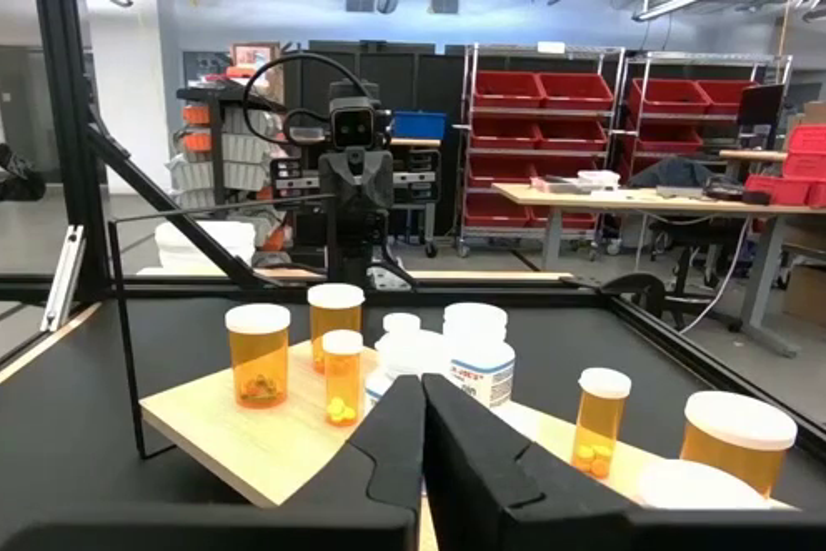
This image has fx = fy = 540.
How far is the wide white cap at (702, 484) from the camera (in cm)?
20.0
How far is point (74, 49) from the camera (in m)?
0.657
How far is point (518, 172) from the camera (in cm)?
456.2
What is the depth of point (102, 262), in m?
0.745
